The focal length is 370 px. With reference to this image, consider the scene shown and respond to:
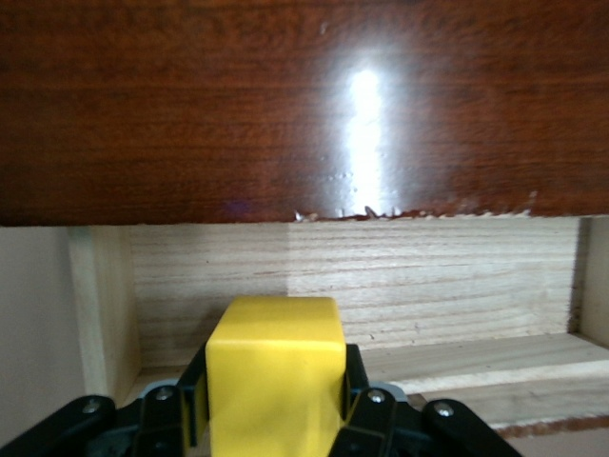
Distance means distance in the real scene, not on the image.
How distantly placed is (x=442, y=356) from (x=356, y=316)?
0.201 feet

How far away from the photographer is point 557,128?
0.485 ft

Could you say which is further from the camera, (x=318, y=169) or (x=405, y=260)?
(x=405, y=260)

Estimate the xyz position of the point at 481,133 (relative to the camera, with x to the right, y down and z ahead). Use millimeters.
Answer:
(69, -38, 144)

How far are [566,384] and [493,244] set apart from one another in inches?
3.66

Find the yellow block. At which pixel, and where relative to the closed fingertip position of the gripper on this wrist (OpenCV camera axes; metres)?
[275,377], offset (-0.001, -0.006, -0.030)

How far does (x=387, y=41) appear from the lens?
135 mm

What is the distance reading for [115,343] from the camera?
185 mm

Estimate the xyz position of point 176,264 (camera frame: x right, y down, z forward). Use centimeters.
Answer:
(-7.7, 2.0, 21.8)

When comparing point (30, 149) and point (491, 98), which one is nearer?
point (30, 149)

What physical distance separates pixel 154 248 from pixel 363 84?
0.495 feet

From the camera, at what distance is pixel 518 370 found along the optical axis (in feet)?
0.73

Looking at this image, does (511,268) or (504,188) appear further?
(511,268)

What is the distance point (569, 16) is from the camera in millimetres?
144

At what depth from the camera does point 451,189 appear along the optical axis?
14.4 cm

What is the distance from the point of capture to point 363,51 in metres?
0.13

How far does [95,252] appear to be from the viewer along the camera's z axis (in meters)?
0.17

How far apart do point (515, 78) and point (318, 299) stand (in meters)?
0.13
